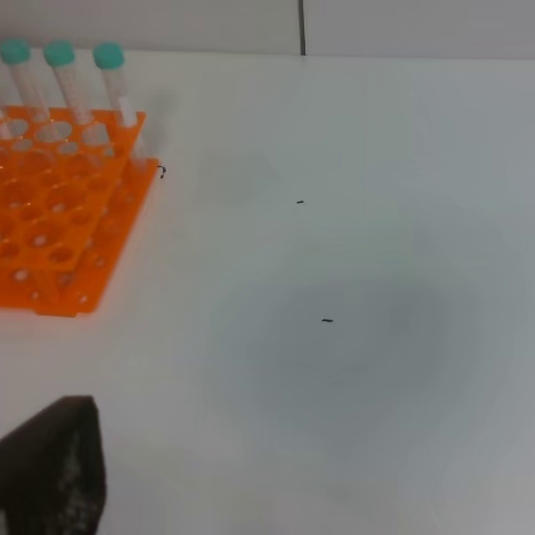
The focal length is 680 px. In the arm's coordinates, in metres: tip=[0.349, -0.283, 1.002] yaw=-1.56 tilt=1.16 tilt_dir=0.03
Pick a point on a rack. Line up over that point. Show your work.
Rack: at (37, 223)
Where the gripper would land: below the picture
Offset right in the picture ≈ -0.190 m
Offset up in the picture ≈ 0.273 m
Picture right, in the arm's axes = (cos(yaw), sin(yaw)) = (cos(-1.56), sin(-1.56)) = (0.011, -1.000)
Picture up, in the arm's axes = (-sin(yaw), cos(yaw)) = (1.000, 0.011)
Move = offset right · picture right + offset up · picture up = -0.190 · (0.011, -1.000) + 0.273 · (1.000, 0.011) = (0.271, 0.193) m
Target = tip + move = (0.349, -0.283) + (0.271, 0.193) = (0.620, -0.090) m
Distance to move = √(0.271² + 0.193²) = 0.333 m
Lined up before moving (within 0.02 m)? 0.333 ≥ 0.02, so no
